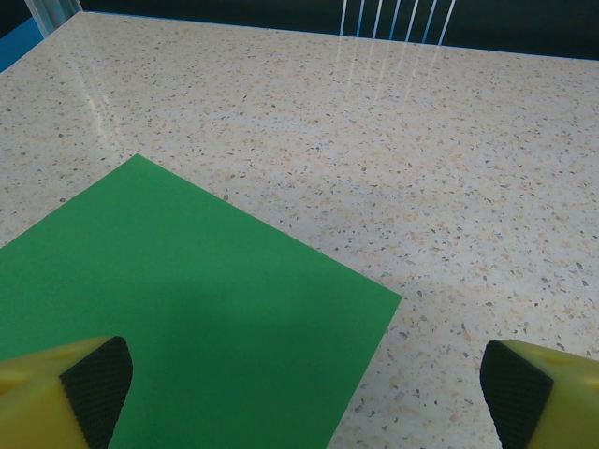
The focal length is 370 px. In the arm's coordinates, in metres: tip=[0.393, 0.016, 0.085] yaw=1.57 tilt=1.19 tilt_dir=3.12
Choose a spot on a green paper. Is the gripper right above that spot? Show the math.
Green paper: pixel (253, 332)
Where the gripper would land: (292, 425)
Error right in the picture ≈ -0.020 m
Error up in the picture ≈ 0.039 m
Picture right, in the arm's axes = (cos(yaw), sin(yaw)) = (cos(1.57), sin(1.57)) = (0.001, 1.000)
Picture up, in the arm's axes = (-sin(yaw), cos(yaw)) = (-1.000, 0.001)
Move = error right × picture right + error up × picture up = -0.020 × (0.001, 1.000) + 0.039 × (-1.000, 0.001) = (-0.039, -0.020) m
Target = tip + move = (0.393, 0.016) + (-0.039, -0.020) = (0.354, -0.004) m
Distance to move = √((-0.039)² + (-0.020)²) = 0.044 m
Lined up (within 0.02 m)? 0.044 ≥ 0.02, so no
